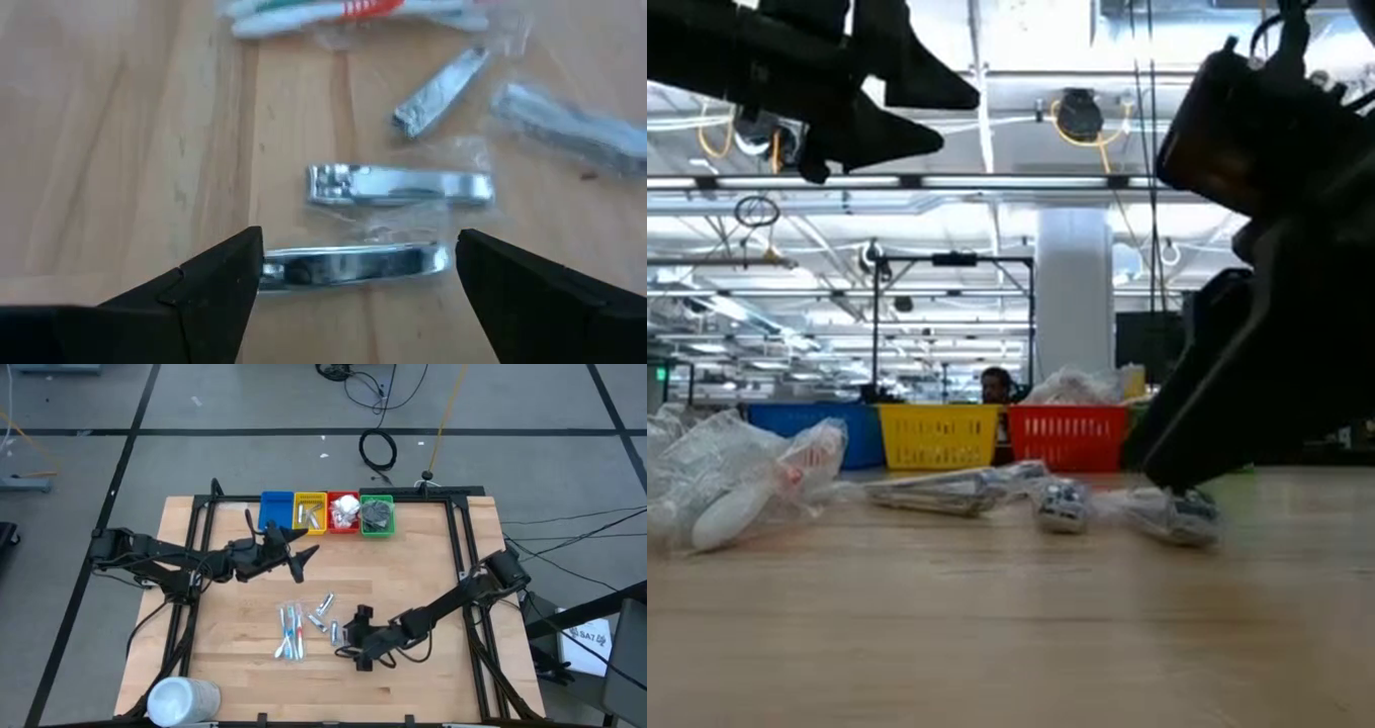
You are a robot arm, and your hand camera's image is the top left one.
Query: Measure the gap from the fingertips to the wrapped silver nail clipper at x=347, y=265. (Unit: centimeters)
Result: 1.0 cm
